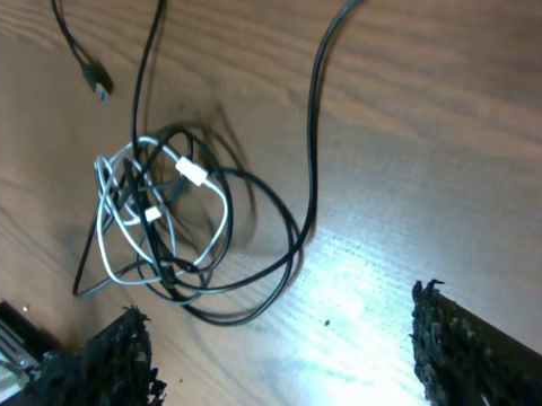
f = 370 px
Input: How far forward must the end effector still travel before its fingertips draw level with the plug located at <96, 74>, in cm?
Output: 31.8
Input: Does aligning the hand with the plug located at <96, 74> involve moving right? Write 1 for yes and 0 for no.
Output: 0
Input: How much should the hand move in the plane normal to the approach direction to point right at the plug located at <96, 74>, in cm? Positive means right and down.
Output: (-17.9, -3.4)
